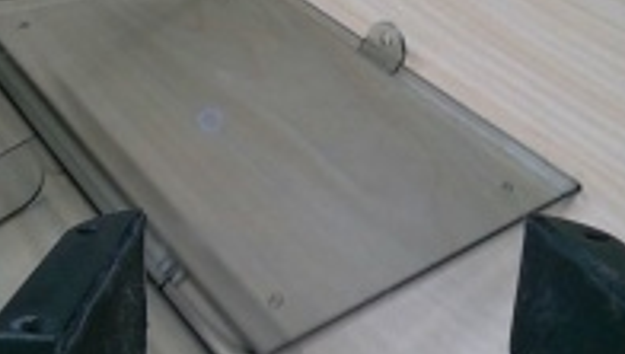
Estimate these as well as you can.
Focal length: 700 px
- How far apart, point to point, are the lid at (259, 145) and point (492, 59) in mm? No need to be exact.
- 93 millimetres.
- How long would a straight line from point (68, 68) to point (623, 43) be in mm? No need to be exact.
- 215 millimetres.
- How far would I have to move to get from point (406, 30) to point (349, 247) in a straight line in mm? No need to be exact.
- 105 millimetres.
- What's the camera's distance to the lid at (259, 145) in mm? No need to be exact.
- 245 millimetres.
- So how far away from us is point (349, 247) in this picture in mm? No need to be exact.
- 215 millimetres.
